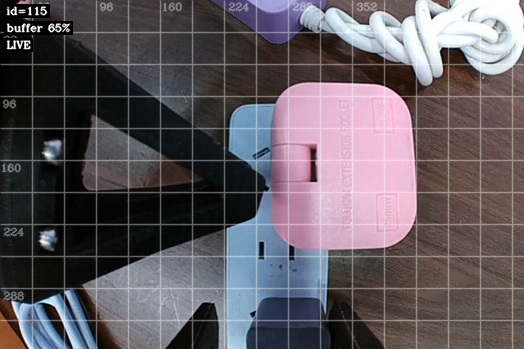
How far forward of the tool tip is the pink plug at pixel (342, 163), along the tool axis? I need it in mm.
about 35 millimetres
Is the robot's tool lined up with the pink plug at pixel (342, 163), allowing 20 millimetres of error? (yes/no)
no
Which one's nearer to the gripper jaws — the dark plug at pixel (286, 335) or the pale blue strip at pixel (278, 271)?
the dark plug
